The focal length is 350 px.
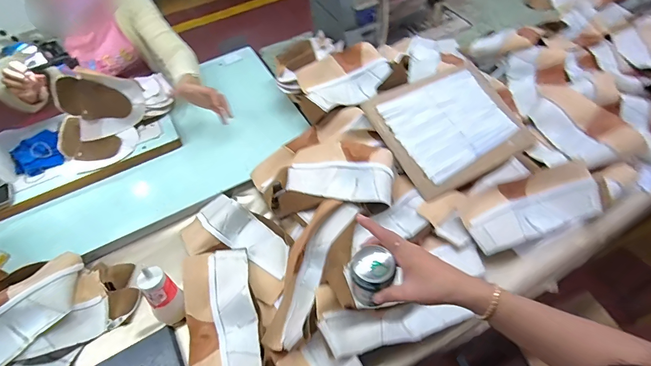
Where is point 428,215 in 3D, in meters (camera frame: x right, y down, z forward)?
(0.220, 0.070, 0.739)

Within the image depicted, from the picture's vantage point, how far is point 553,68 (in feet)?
3.29

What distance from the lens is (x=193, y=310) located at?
68.5 centimetres

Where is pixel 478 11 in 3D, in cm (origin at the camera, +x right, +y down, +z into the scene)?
(55.6, -62.5, 126.4)

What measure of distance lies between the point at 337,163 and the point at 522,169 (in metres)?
0.45

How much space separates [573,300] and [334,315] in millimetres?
698

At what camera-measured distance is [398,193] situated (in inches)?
31.76

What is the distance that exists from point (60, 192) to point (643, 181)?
1397 millimetres

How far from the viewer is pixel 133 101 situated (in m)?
0.90

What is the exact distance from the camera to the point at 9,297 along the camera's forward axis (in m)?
0.63

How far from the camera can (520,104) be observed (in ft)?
3.20

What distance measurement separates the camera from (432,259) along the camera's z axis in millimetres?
437

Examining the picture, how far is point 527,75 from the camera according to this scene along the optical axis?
3.287 ft

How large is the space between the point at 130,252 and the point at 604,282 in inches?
62.43

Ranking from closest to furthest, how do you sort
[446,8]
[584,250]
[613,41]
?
[584,250] → [613,41] → [446,8]

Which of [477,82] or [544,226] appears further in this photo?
[477,82]

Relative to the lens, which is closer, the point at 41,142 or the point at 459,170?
the point at 459,170

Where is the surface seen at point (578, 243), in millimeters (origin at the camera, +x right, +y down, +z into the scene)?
(556, 133, 762)

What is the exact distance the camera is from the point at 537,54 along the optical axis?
0.99 m

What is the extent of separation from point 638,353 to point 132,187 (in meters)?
0.96

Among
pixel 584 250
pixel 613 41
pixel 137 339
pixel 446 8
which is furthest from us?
pixel 446 8

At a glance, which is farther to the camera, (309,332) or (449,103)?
(449,103)

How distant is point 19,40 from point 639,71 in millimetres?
1565
